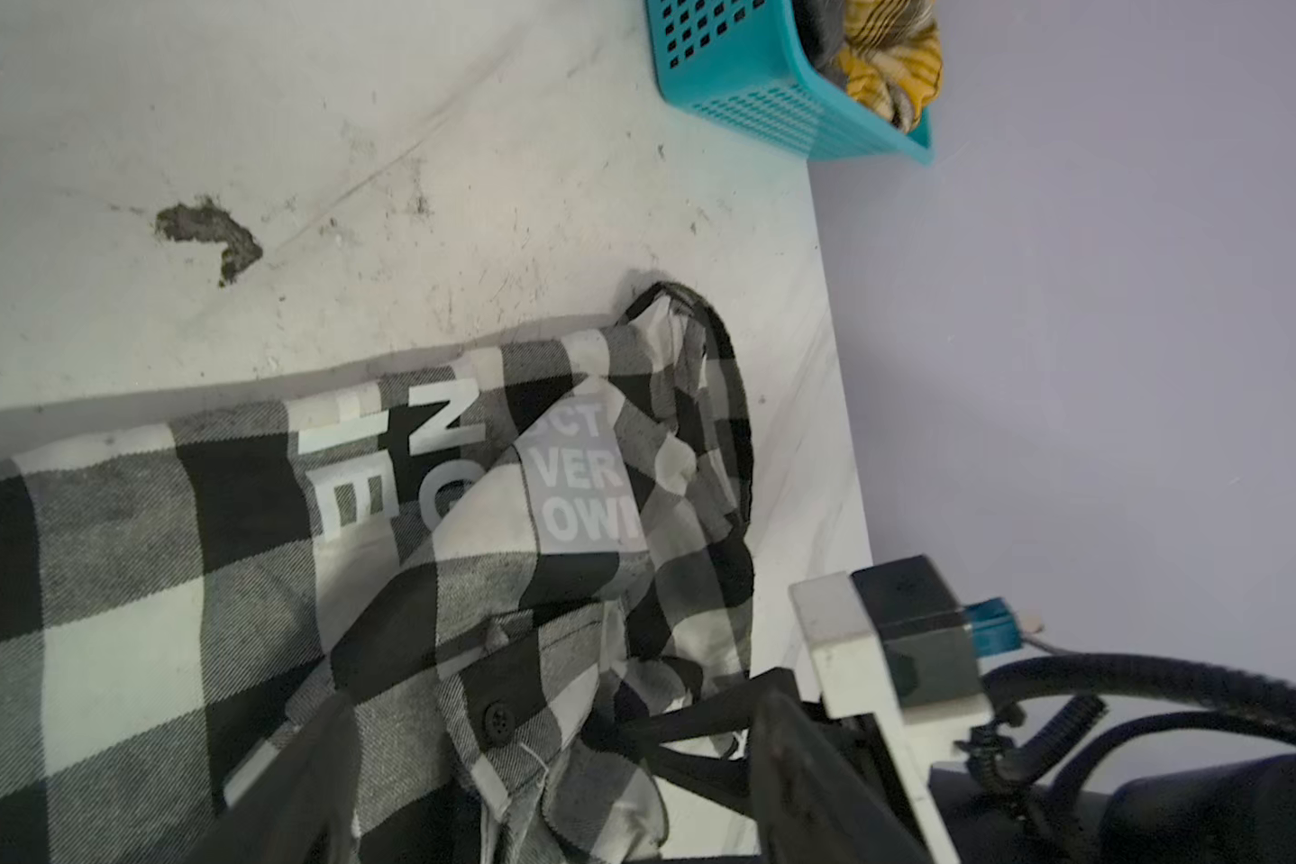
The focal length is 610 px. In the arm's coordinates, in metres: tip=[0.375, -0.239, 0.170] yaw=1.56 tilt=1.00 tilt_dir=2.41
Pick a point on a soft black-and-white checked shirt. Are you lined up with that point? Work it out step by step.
Soft black-and-white checked shirt: pixel (30, 657)
Going straight down, the gripper lands at: (243, 637)
Error right in the image: about -0.052 m
Error up in the image: about 0.002 m
Image right, in the arm's axes = (cos(yaw), sin(yaw)) = (cos(1.56), sin(1.56)) = (0.011, 1.000)
Image up, in the arm's axes = (-sin(yaw), cos(yaw)) = (-1.000, 0.011)
Move = error right * image right + error up * image up = -0.052 * (0.011, 1.000) + 0.002 * (-1.000, 0.011) = (-0.003, -0.052) m
Goal = tip + move = (0.375, -0.239) + (-0.003, -0.052) = (0.372, -0.291) m
Length of the move = sqrt((-0.003)^2 + (-0.052)^2) = 0.052 m
Lined up (within 0.02 m)? 0.052 >= 0.02, so no
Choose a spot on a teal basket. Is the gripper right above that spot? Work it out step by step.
Teal basket: pixel (738, 75)
Going straight down, the gripper lands at: (243, 637)
Error right in the image: about 0.235 m
Error up in the image: about 0.283 m
Image right, in the arm's axes = (cos(yaw), sin(yaw)) = (cos(1.56), sin(1.56)) = (0.011, 1.000)
Image up, in the arm's axes = (-sin(yaw), cos(yaw)) = (-1.000, 0.011)
Move = error right * image right + error up * image up = 0.235 * (0.011, 1.000) + 0.283 * (-1.000, 0.011) = (-0.280, 0.238) m
Goal = tip + move = (0.375, -0.239) + (-0.280, 0.238) = (0.095, -0.001) m
Length of the move = sqrt((-0.280)^2 + 0.238^2) = 0.367 m
Lined up (within 0.02 m)? 0.367 >= 0.02, so no
